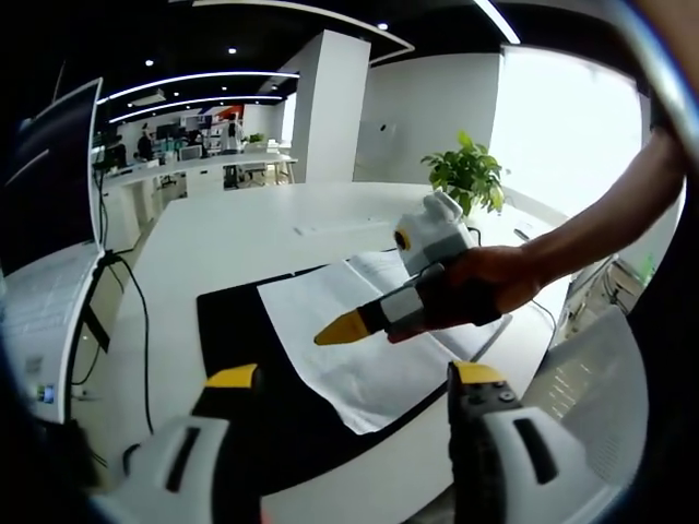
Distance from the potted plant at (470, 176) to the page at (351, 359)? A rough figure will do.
0.9m.
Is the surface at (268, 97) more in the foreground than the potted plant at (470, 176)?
No.
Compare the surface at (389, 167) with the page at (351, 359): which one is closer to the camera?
The page at (351, 359).
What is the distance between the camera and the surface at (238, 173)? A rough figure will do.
3.7m.
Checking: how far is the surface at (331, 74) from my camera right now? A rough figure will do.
2.2m.
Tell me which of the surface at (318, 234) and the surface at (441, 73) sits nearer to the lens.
The surface at (318, 234).
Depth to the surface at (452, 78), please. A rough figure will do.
2.1m.
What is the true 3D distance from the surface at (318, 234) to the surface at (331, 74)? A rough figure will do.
2.8m.
